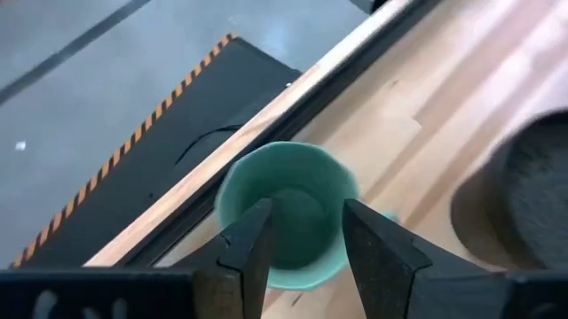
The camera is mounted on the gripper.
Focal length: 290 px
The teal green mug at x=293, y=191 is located 16 centimetres from the end effector's fingertips.
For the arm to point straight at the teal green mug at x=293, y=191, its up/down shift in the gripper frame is 6 centimetres down.
